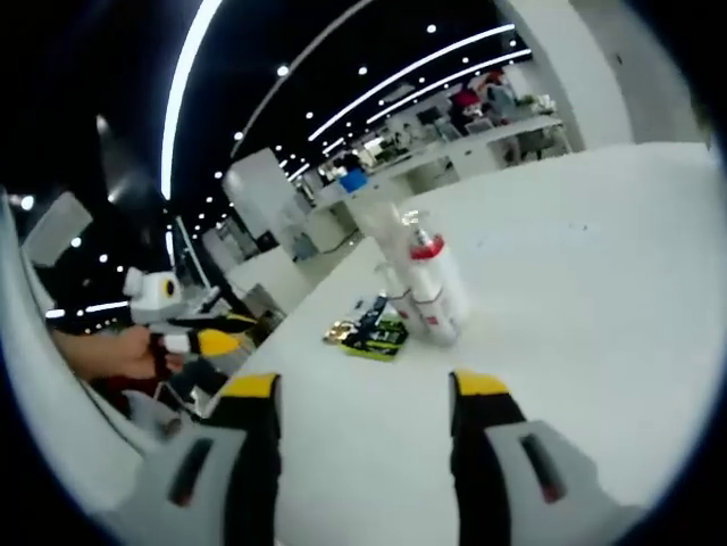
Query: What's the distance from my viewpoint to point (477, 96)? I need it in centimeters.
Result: 314.1cm
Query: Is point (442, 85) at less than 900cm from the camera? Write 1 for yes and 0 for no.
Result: 1
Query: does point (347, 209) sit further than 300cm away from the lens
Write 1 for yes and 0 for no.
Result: 1
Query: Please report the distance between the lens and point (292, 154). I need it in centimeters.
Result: 468.4cm
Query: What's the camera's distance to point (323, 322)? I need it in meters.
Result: 0.518m
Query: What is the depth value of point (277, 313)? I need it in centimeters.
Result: 206.0cm
